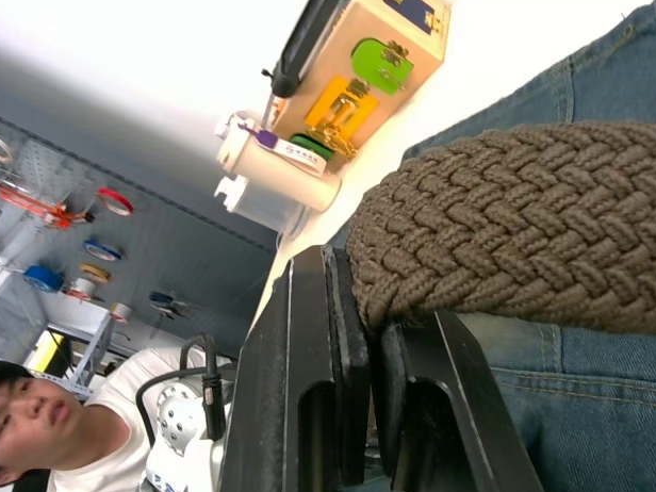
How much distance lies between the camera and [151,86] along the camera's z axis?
83.9 cm

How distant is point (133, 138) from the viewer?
37.62 inches

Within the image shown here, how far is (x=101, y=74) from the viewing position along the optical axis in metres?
0.842

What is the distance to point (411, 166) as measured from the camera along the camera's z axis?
0.075 m

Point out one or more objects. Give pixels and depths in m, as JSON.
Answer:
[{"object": "braided belt", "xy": [522, 228], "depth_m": 0.062}]

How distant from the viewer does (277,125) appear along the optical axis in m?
0.677

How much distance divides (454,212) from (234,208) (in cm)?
69.7

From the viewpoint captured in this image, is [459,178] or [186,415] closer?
[459,178]

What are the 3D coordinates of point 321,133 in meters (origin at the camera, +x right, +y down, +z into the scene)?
(-0.013, -0.179, 0.664)

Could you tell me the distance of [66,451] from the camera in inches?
31.12

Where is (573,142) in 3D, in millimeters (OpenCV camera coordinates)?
(39, -17, 66)

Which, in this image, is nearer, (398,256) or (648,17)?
(398,256)

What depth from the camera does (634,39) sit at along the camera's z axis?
0.239 metres

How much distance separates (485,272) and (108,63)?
37.72 inches

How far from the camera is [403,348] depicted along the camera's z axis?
0.200 ft

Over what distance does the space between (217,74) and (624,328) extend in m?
0.826

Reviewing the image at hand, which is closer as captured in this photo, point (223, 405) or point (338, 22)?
point (223, 405)
